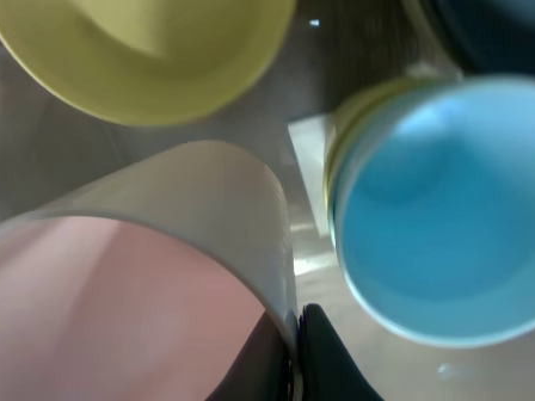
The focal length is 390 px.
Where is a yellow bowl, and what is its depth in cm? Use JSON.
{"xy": [146, 43], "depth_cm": 19.3}
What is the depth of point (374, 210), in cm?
18.3
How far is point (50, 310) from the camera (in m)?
0.115
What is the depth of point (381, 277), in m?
0.133
